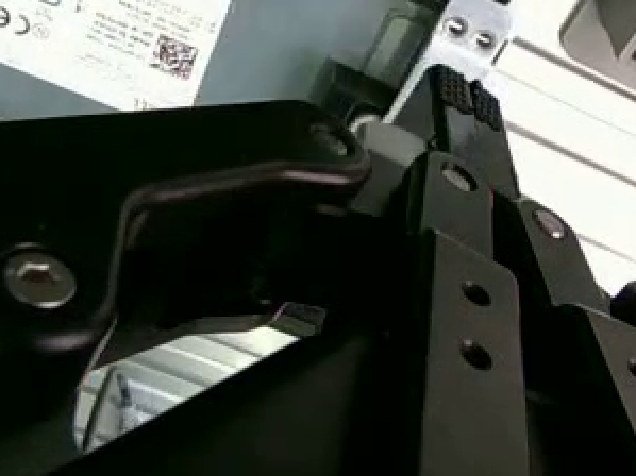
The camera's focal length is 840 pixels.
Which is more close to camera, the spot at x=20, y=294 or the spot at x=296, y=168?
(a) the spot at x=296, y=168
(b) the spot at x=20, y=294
(b) the spot at x=20, y=294
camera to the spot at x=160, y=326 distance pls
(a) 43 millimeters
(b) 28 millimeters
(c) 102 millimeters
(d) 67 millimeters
(c) 102 millimeters
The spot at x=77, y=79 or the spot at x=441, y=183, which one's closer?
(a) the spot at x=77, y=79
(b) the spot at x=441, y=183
(b) the spot at x=441, y=183
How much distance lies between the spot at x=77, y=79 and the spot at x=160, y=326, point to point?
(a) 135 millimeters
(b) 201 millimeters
(a) 135 millimeters
